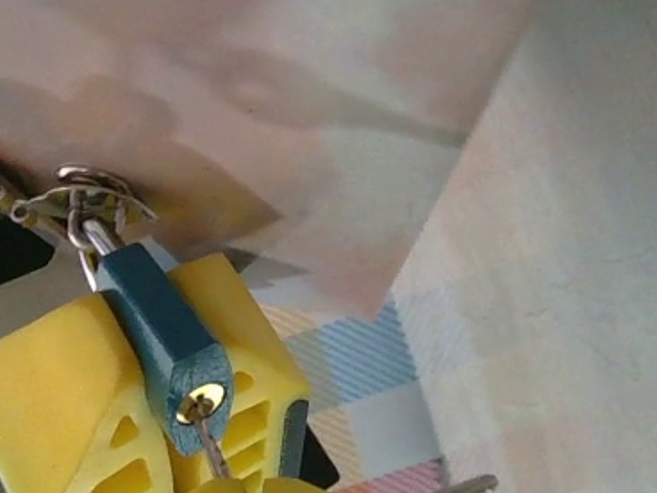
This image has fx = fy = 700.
Operator: Distance of the point at x=52, y=99 from the lens? In centimetres, please. Format: JSON
Robot: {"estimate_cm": 9.6}
Operator: If you measured straight from the point at x=520, y=302 to the point at x=72, y=209 with a ruler, what would you get? In centimetres, please. Format: JSON
Robot: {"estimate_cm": 25.7}
Operator: distance from camera to the point at x=584, y=50? In centimetres, please. Format: JSON
Robot: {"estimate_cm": 21.3}
Operator: What's the depth to the point at x=215, y=270? In centimetres, please. Format: JSON
Robot: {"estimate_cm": 12.9}
Operator: Depth estimate for the point at x=72, y=209, please. In centimetres, please. Format: JSON
Robot: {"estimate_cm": 11.7}
Operator: How far does the point at x=584, y=50 sit from the point at x=215, y=270? In centimetres, please. Format: JSON
Robot: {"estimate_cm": 14.1}
Operator: Depth reading at the point at x=623, y=426? In centimetres, please. Format: JSON
Robot: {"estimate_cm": 27.1}
